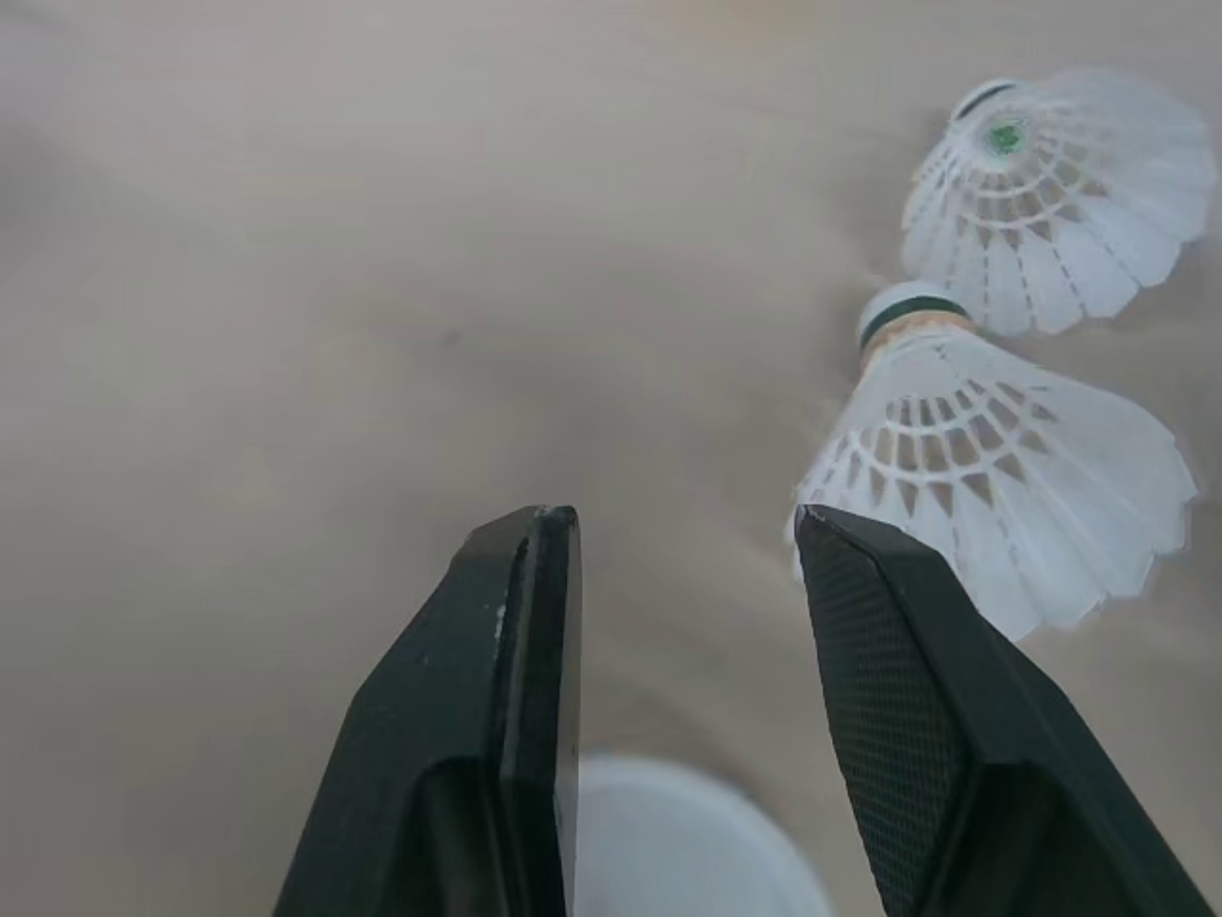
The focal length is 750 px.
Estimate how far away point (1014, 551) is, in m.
0.153
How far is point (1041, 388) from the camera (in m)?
0.160
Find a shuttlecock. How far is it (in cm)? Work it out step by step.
Pixel: (1058, 199)
Edges: (949, 126), (1168, 272)
Size in pixels = sqrt((1168 - 949)**2 + (272 - 126)**2) = 263 px
True size ~ 7.4 cm
Distance = focal length * true size / size in pixels = 750 * 7.4 / 263 = 21.1 cm
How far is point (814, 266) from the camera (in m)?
0.217
